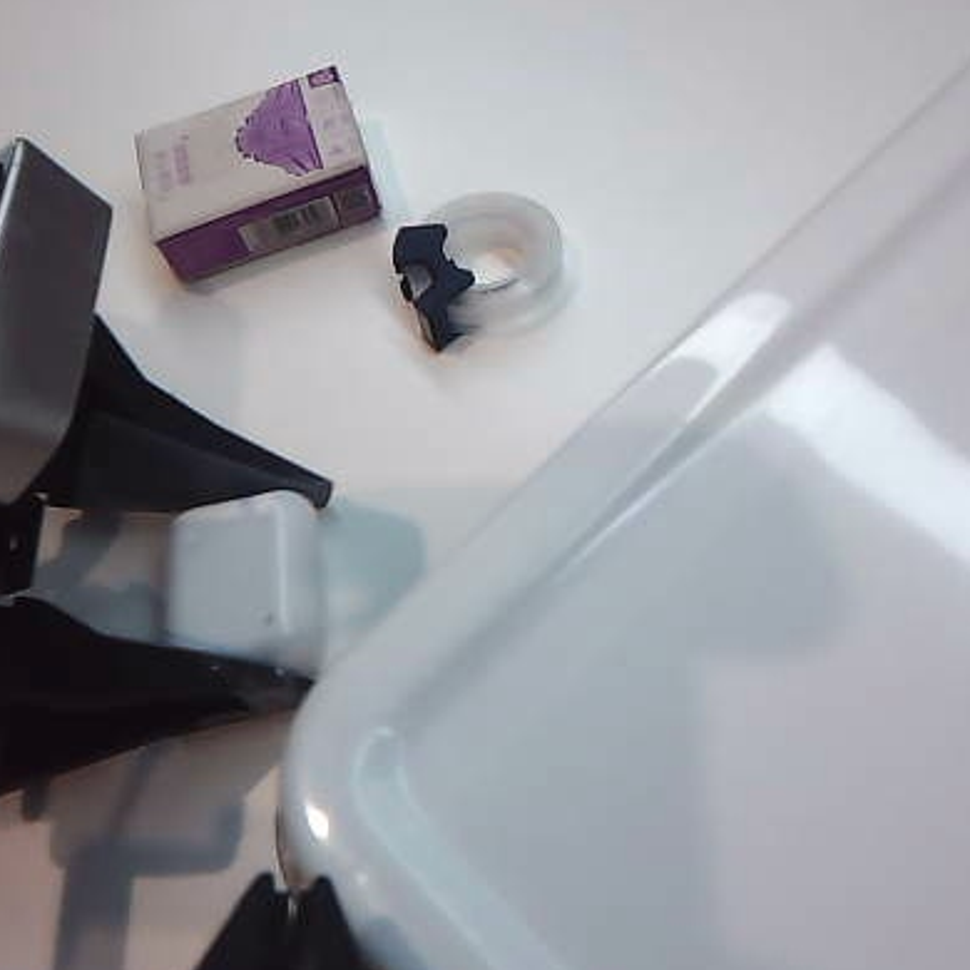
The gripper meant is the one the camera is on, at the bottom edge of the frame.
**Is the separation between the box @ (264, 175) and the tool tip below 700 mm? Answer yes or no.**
Yes.

